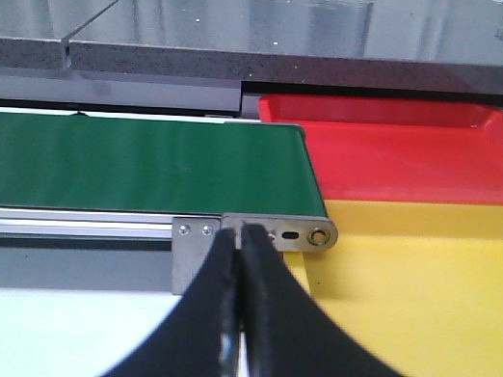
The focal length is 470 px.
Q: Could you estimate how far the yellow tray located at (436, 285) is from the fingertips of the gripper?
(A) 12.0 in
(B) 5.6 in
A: A
